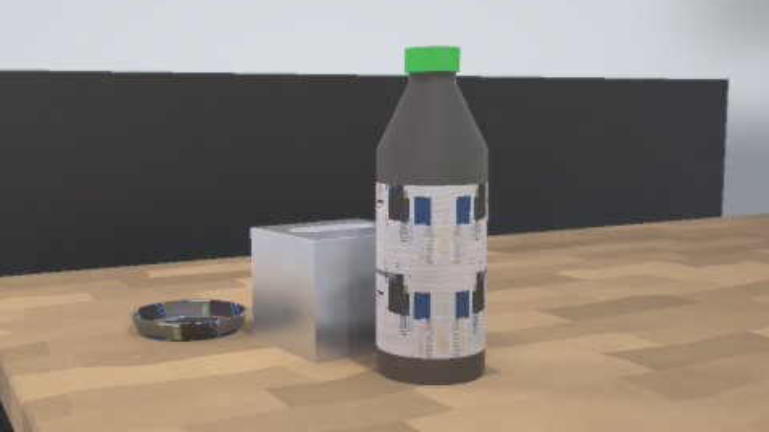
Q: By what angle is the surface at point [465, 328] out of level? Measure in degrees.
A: 90
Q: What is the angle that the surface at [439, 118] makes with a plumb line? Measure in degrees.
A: 27
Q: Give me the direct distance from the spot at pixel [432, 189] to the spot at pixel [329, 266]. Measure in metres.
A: 0.089
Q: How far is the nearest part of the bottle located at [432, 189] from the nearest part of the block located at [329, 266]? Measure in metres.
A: 0.017
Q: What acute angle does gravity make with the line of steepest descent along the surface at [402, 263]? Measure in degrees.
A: 0
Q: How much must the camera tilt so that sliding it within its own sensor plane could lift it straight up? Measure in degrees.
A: 6
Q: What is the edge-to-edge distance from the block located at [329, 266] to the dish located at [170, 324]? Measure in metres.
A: 0.013
